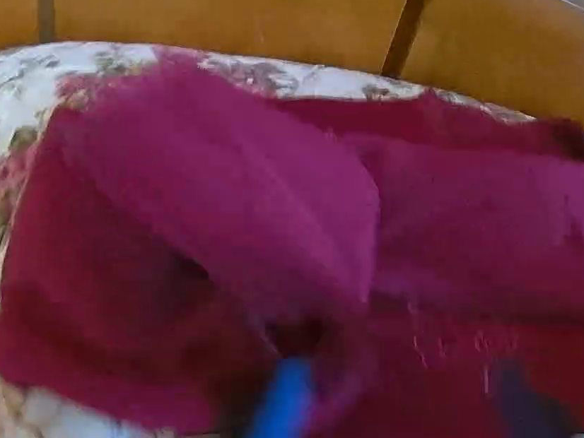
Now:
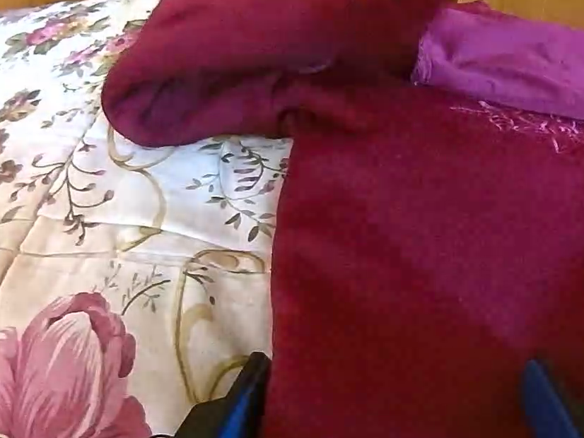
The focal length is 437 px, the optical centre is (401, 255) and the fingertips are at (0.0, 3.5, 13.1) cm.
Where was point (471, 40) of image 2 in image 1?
[410, 204]
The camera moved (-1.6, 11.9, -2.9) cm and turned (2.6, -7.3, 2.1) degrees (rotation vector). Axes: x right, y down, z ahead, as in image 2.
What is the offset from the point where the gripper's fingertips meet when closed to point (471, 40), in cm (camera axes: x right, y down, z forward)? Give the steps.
Match in image 1: (410, 204)
Lens distortion: too large to triangulate
Depth ~ 24.6 cm
Right of the camera ~ 4.3 cm
Down from the camera ~ -13.4 cm
Offset = (right, down, depth) - fingertips = (4.3, -13.4, 24.6) - (0.0, 3.5, 13.1) = (4.3, -16.9, 11.5) cm
Between the fingers? no
